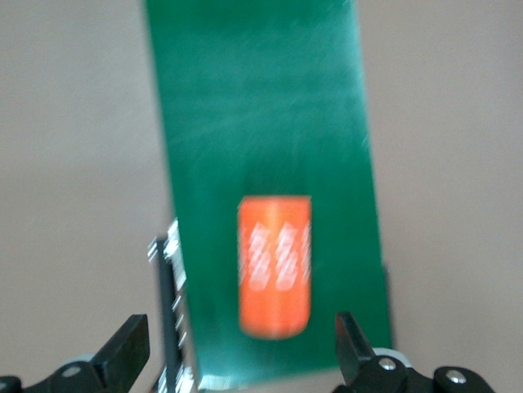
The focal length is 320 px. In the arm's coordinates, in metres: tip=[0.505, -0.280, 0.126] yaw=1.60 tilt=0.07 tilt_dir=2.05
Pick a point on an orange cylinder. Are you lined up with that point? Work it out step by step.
Orange cylinder: pixel (274, 266)
Spot straight below the gripper: (244, 292)
Offset right in the image ≈ 0.020 m
Offset up in the image ≈ 0.018 m
Image right, in the arm's axes = (cos(yaw), sin(yaw)) = (cos(1.60), sin(1.60)) = (-0.029, 1.000)
Image up, in the arm's axes = (-sin(yaw), cos(yaw)) = (-1.000, -0.029)
Move = offset right × image right + offset up × image up = 0.020 × (-0.029, 1.000) + 0.018 × (-1.000, -0.029) = (-0.019, 0.019) m
Goal = tip + move = (0.505, -0.280) + (-0.019, 0.019) = (0.486, -0.261) m
Length of the move = √((-0.019)² + 0.019²) = 0.027 m
Lined up (within 0.02 m)? 0.027 ≥ 0.02, so no
